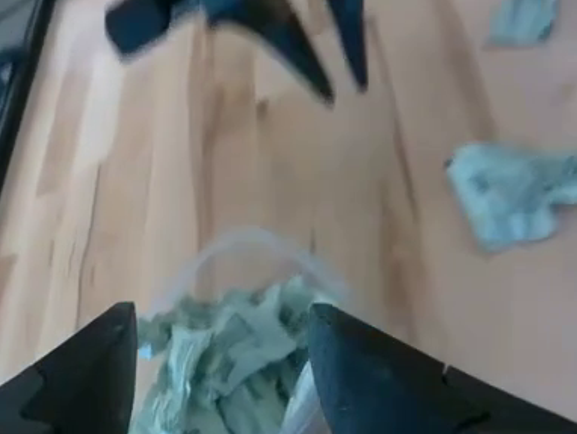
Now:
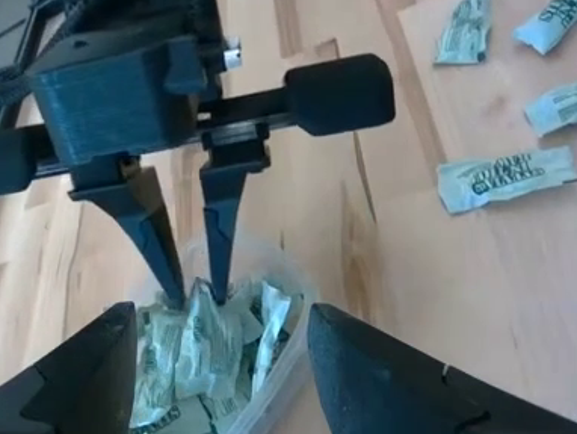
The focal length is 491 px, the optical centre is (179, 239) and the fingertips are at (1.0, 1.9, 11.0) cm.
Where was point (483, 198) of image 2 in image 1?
[546, 199]
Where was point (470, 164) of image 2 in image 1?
[533, 161]
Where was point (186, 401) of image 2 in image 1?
[208, 422]
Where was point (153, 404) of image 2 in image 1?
[170, 425]
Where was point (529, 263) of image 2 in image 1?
out of view
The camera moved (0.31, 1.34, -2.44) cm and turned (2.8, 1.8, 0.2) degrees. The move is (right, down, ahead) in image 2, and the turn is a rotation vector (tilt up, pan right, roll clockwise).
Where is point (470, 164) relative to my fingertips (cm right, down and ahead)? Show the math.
Match in image 1: (533, 161)
Lens distortion: small
Without the rotation = (533, 161) rotated by (-2.8, -1.8, -0.2) degrees = (508, 186)
Parallax in x = 508 - 470 = 38 px
Pixels from centre = 508 - 179 = 329 px
Depth = (focal length * move right - pixels from centre * move ahead) / parallax = (491 * 0.31 - 329 * (-2.44)) / 38 = (152.21 - (-802.76)) / 38 = 954.97 / 38 = 25.1 cm
Right of the camera = (x - centre x) * depth / focal length = (470 - 179) * 25.1 / 491 = 14.9 cm
Down from the camera = (y - centre y) * depth / focal length = (164 - 239) * 25.1 / 491 = -3.8 cm
Offset = (right, down, depth) - fingertips = (14.9, -3.8, 25.1) - (1.0, 1.9, 11.0) = (13.9, -5.7, 14.1) cm
Would closing now pinch that exact spot? no
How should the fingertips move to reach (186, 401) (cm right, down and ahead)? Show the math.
Match in image 1: (208, 422)
Lens distortion: small
Without the rotation = (208, 422) rotated by (-2.8, -1.8, -0.2) degrees = (194, 450)
Parallax in y = 450 - 401 = 49 px
Pixels from centre = 450 - 239 = 211 px
Depth = (focal length * move down - pixels from centre * move ahead) / parallax = (491 * 1.34 - 211 * (-2.44)) / 49 = (657.94 - (-514.84)) / 49 = 1172.78 / 49 = 23.9 cm
Right of the camera = (x - centre x) * depth / focal length = (186 - 179) * 23.9 / 491 = 0.3 cm
Down from the camera = (y - centre y) * depth / focal length = (401 - 239) * 23.9 / 491 = 7.9 cm
Offset = (right, down, depth) - fingertips = (0.3, 7.9, 23.9) - (1.0, 1.9, 11.0) = (-0.7, 6.0, 12.9) cm
Would closing now pinch that exact spot? no
